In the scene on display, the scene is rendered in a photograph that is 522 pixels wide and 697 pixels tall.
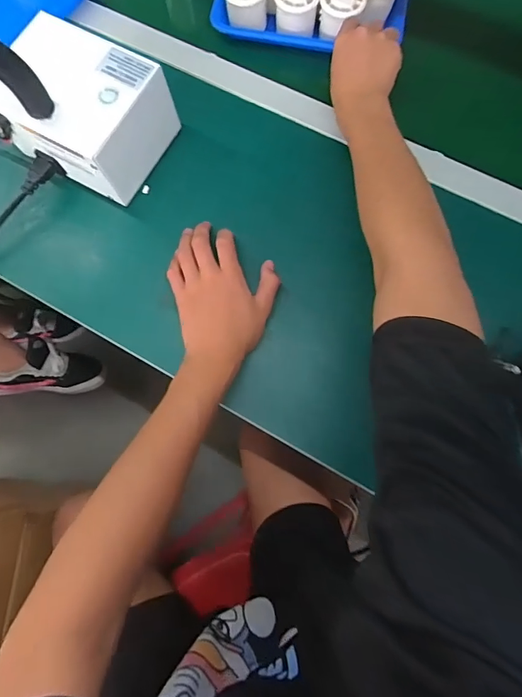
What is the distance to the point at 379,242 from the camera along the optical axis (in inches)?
14.56

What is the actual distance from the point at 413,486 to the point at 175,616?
1.849 feet

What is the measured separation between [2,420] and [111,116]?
102.7 centimetres

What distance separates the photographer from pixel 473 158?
870 mm

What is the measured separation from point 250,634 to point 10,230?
1.671 ft

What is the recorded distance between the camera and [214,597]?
2.282ft

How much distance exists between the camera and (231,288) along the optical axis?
0.448 metres

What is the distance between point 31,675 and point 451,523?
250mm

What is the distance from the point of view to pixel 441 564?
0.670ft

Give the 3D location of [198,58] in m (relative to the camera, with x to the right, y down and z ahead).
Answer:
(-0.084, -0.392, 0.546)

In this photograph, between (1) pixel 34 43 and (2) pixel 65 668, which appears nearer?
(2) pixel 65 668

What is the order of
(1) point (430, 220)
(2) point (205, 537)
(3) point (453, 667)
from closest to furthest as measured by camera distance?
(3) point (453, 667) → (1) point (430, 220) → (2) point (205, 537)

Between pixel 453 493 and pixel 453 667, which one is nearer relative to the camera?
pixel 453 667

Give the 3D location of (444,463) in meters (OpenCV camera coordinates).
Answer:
(0.100, 0.060, 0.240)

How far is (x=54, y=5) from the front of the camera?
1.907ft

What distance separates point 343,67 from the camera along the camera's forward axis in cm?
48.0

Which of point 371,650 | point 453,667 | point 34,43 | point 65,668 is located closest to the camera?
point 453,667

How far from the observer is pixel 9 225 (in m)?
0.502

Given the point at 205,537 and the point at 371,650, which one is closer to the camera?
the point at 371,650

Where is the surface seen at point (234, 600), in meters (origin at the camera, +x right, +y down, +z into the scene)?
(-0.037, 0.355, 0.663)

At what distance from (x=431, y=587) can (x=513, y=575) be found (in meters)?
0.035

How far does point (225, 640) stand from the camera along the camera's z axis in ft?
1.442

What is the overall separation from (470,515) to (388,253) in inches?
8.42
